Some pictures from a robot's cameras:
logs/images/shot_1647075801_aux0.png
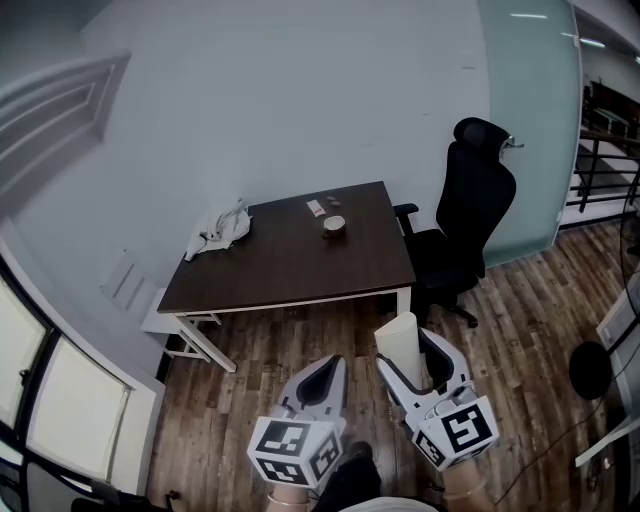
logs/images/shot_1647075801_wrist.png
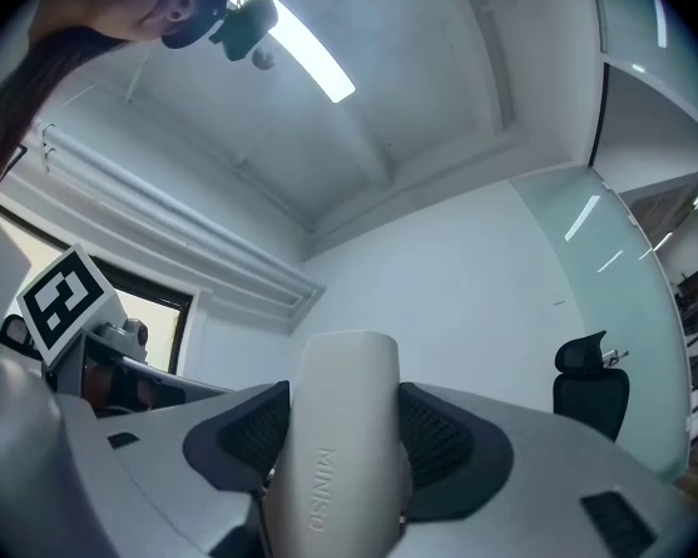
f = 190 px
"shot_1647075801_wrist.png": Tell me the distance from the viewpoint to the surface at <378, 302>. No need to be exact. 6 feet.
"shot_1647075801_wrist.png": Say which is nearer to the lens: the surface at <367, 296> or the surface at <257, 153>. The surface at <367, 296>.
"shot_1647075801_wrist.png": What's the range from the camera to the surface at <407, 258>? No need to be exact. 6 feet.
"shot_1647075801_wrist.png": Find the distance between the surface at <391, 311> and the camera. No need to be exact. 5 feet.
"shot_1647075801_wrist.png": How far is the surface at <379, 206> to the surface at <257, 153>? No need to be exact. 6 feet.
